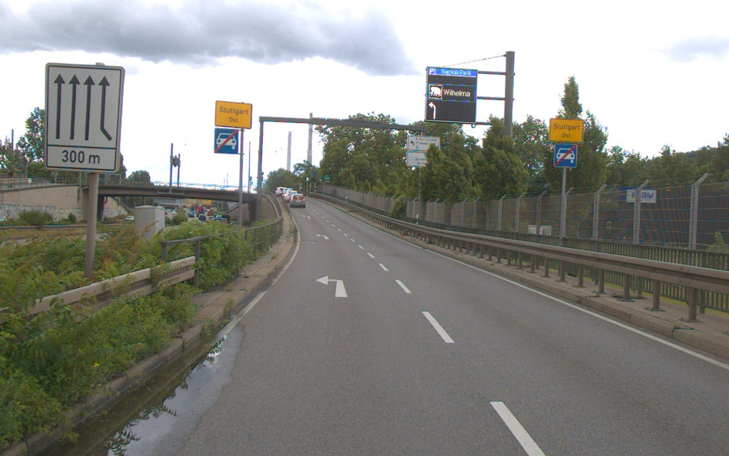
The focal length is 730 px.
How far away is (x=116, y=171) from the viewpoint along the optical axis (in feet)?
37.7

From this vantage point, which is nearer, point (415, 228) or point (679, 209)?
point (679, 209)

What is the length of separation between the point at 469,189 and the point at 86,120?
27795 mm

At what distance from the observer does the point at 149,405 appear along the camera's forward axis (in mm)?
7165

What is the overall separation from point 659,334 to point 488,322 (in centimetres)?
247

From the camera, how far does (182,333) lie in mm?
8855

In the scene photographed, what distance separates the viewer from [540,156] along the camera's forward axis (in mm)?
22176

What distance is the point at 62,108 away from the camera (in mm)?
11607

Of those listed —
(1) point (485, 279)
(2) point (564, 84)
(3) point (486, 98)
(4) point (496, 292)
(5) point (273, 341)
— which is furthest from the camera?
(3) point (486, 98)

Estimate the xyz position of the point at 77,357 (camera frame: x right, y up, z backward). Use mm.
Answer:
(-2280, -983, -5846)

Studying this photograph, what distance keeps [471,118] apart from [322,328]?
24859 mm

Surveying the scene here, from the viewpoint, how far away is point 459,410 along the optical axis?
6106mm

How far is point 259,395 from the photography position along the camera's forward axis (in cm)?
658

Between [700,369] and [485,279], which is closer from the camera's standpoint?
[700,369]

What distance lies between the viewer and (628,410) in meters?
6.17

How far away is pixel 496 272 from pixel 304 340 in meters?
13.1

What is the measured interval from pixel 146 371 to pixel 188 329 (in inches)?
76.8

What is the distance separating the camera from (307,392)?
6.60 m

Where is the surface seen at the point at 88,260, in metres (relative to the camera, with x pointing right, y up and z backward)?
(-5.42, -0.60, -14.40)

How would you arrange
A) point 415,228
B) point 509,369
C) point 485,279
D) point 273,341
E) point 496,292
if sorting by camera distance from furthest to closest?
point 415,228
point 485,279
point 496,292
point 273,341
point 509,369

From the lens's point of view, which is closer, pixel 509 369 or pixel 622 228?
pixel 509 369

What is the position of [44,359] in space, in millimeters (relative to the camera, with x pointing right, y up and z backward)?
(-2379, -933, -5466)

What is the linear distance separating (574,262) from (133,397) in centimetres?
1188
